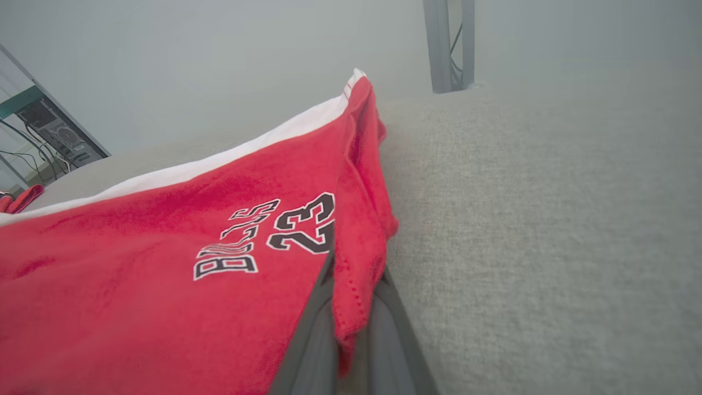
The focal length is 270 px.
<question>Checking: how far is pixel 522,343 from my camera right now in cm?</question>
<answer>7.7</answer>
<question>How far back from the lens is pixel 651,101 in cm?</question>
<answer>13.9</answer>
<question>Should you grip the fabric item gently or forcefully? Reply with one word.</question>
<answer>Gently</answer>
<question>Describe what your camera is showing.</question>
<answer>A red piece of clothing with white trim and dark lettering lies on a grey surface, with part of it bunched up at your gripper.</answer>
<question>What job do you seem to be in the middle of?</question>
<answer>Handling or folding a garment</answer>
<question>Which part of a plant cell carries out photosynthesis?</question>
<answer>The chloroplast</answer>
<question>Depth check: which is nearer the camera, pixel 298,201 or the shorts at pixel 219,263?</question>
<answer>shorts at pixel 219,263</answer>
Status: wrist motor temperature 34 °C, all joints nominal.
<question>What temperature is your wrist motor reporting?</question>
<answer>The wrist motor is at 34 °C.</answer>
